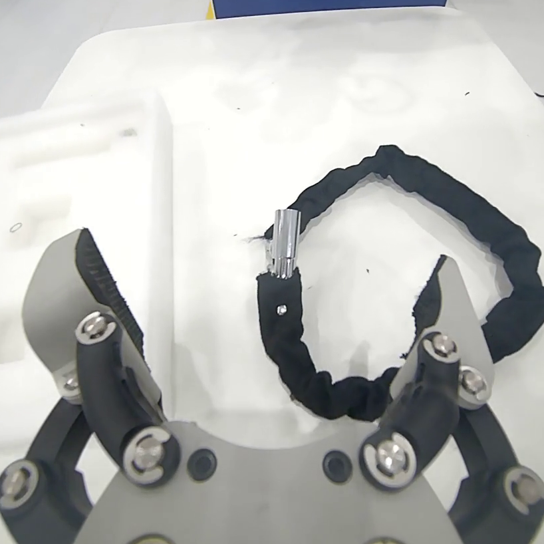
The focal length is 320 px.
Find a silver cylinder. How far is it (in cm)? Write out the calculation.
Pixel: (284, 241)
Opposite edges: (279, 277), (289, 209)
Span in the image = √((289 - 279)² + (277 - 209)²) = 69 px
True span ≈ 4.8 cm
Distance from the camera = focal length × true span / span in the image = 320 × 4.8 / 69 = 22.3 cm
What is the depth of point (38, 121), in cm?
31.3
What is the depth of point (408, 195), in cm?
28.0
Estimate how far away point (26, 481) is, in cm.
6.4
